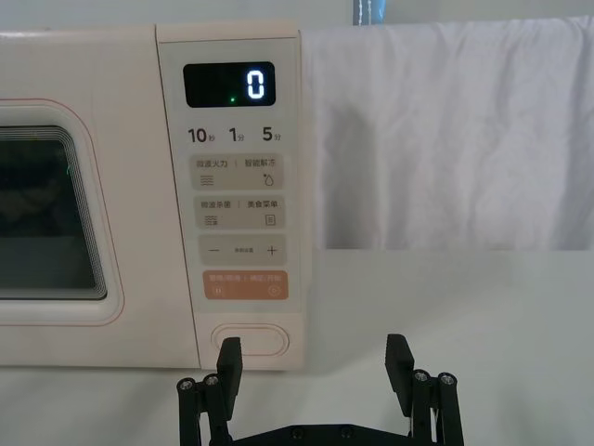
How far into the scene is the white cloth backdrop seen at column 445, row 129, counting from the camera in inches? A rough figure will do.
about 21 inches
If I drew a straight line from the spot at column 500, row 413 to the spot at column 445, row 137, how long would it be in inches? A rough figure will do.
about 16 inches
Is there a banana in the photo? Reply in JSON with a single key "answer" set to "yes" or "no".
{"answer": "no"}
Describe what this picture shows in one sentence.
A cream microwave with a lit digital display and a control panel stands on a white surface beside a hanging white cloth, with two black gripper fingers at the bottom of the view.
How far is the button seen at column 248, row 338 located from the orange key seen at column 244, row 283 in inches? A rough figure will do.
about 2 inches
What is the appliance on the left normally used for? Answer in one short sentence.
It is used for heating or cooking food.
